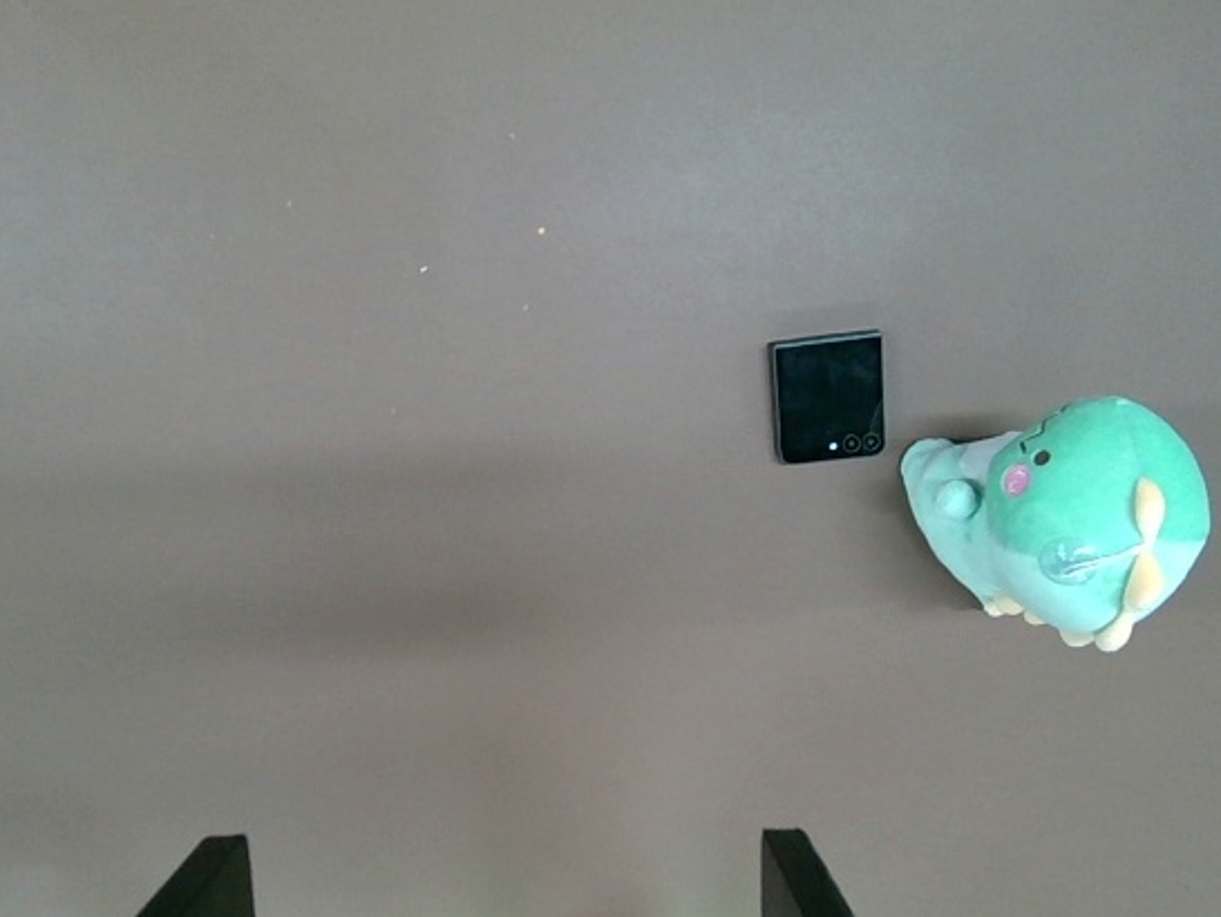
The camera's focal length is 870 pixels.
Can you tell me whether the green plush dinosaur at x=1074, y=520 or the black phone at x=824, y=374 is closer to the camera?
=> green plush dinosaur
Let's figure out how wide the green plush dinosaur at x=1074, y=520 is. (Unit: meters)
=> 0.157
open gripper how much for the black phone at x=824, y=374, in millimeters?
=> 70
